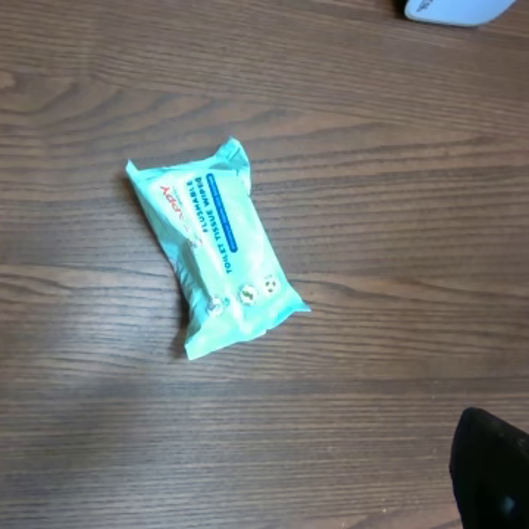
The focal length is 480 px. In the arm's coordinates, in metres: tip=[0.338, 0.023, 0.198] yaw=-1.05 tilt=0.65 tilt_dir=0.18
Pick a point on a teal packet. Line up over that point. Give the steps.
Teal packet: at (194, 193)
Going straight down, the gripper lands at: (110, 368)
Gap right in the picture ≈ 0.044 m
Gap up in the picture ≈ 0.104 m
Picture right, in the arm's axes = (cos(yaw), sin(yaw)) = (cos(-1.05), sin(-1.05)) = (0.498, -0.867)
Picture up, in the arm's axes = (-sin(yaw), cos(yaw)) = (0.867, 0.498)
Move = gap right × picture right + gap up × picture up = 0.044 × (0.498, -0.867) + 0.104 × (0.867, 0.498) = (0.112, 0.014) m
New position = tip + move = (0.338, 0.023) + (0.112, 0.014) = (0.450, 0.037) m
Length of the move = √(0.112² + 0.014²) = 0.113 m
Lined up to begin with (within 0.02 m)? 0.113 ≥ 0.02, so no
